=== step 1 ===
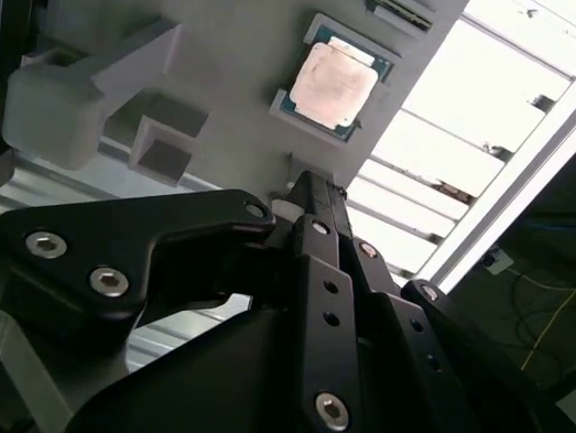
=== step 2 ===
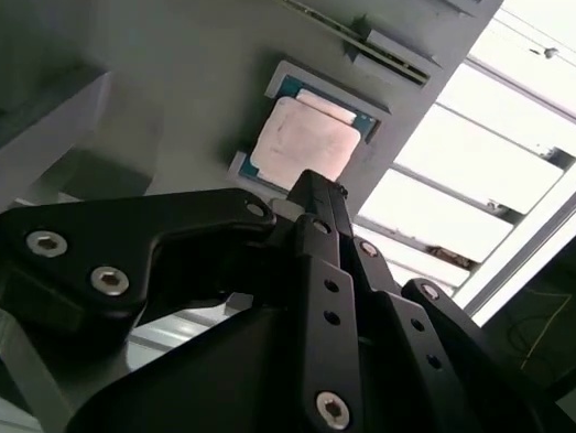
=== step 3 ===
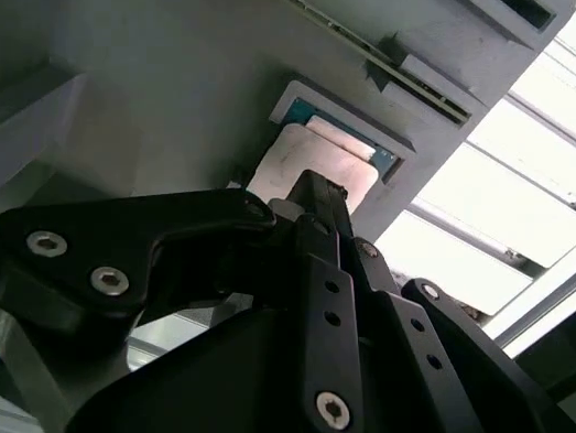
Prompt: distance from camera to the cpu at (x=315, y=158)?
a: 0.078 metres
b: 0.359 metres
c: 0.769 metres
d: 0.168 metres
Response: d

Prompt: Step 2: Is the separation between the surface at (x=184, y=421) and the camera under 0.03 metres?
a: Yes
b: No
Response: b

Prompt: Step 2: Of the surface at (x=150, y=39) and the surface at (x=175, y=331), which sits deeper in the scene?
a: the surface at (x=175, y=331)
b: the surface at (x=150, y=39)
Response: a

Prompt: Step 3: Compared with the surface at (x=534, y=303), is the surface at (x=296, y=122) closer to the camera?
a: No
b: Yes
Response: b

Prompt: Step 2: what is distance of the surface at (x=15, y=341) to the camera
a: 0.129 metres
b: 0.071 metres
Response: b

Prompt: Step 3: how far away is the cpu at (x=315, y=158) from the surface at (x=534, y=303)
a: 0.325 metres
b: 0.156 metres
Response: b

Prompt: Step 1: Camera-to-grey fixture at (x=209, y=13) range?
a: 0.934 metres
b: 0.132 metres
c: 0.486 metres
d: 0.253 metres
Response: d

